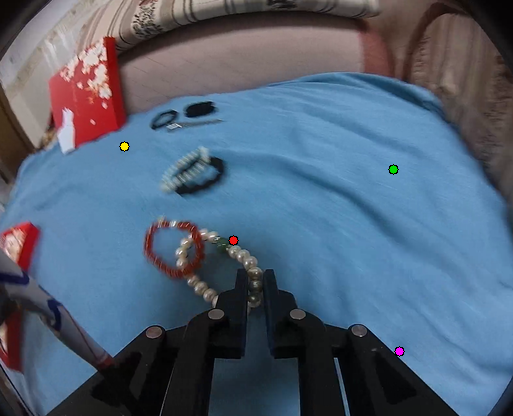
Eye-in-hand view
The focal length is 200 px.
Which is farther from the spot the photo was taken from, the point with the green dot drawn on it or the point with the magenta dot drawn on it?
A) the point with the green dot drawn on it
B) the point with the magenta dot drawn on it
A
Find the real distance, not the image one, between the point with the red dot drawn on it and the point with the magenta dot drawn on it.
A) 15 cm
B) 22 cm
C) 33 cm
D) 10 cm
A
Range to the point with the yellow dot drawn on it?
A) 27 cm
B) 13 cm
A
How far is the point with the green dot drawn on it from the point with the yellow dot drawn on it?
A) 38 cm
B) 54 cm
A
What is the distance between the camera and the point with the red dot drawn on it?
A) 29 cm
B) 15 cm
B
